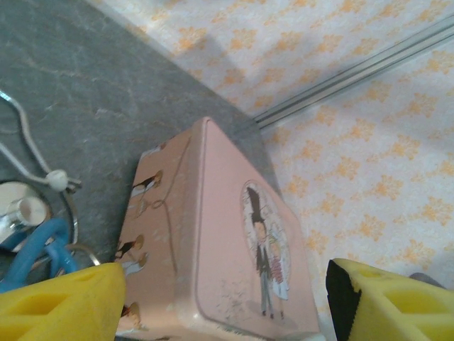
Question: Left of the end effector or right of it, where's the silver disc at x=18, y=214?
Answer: left

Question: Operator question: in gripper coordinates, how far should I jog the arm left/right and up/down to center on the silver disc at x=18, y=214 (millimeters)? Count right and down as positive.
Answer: (-123, 21)

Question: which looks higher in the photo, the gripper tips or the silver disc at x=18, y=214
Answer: The silver disc at x=18, y=214

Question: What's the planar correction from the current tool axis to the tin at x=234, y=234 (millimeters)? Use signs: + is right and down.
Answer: (6, 75)

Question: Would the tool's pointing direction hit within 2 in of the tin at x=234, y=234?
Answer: No

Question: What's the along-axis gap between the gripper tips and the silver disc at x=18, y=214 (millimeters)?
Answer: 64

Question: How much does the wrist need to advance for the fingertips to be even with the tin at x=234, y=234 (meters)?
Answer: 0.114

